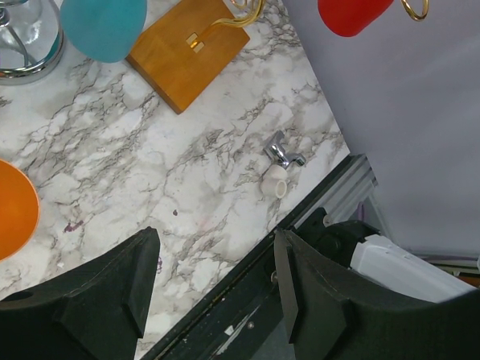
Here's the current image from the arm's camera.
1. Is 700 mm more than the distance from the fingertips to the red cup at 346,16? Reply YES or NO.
YES
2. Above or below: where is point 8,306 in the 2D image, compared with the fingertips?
Below
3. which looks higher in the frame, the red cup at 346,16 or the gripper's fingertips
The red cup at 346,16
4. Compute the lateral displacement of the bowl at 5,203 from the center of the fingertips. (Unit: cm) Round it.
Left 22 cm
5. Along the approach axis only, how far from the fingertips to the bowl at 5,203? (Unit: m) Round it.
About 0.12 m
